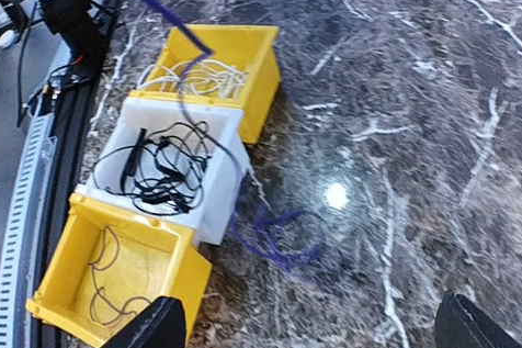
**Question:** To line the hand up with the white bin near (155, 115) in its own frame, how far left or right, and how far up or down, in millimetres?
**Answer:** 161 mm to the left and 60 mm down

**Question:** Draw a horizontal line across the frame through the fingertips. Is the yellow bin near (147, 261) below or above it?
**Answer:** above

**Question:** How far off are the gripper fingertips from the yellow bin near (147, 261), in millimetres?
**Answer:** 305 mm

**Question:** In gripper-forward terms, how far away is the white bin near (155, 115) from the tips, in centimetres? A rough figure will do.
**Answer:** 28 cm

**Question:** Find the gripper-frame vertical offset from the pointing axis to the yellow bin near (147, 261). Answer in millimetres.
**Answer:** 179 mm down

